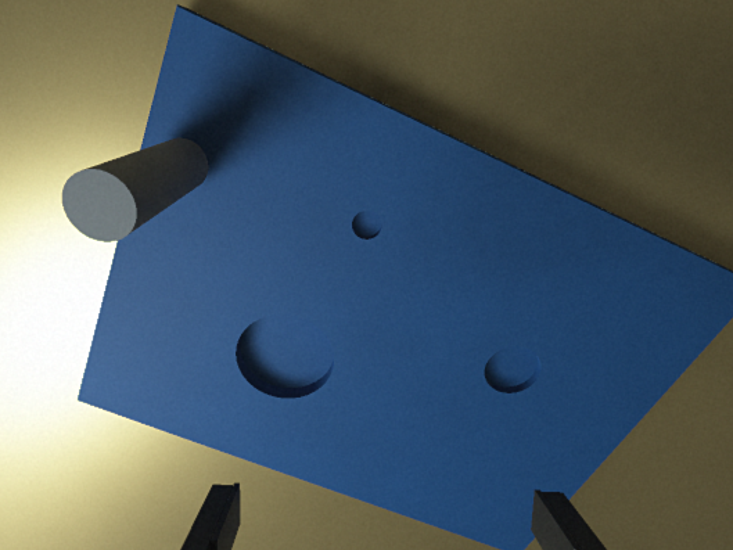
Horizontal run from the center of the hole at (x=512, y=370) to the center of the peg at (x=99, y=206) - 14cm
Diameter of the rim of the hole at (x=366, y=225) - 1cm
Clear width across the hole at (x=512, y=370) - 2cm
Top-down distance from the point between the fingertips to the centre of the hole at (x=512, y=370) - 5cm
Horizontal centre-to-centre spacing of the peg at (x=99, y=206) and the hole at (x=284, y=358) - 8cm
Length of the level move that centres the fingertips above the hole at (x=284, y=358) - 3cm
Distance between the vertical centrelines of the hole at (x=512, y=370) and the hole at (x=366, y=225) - 8cm
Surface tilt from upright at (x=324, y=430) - 90 deg
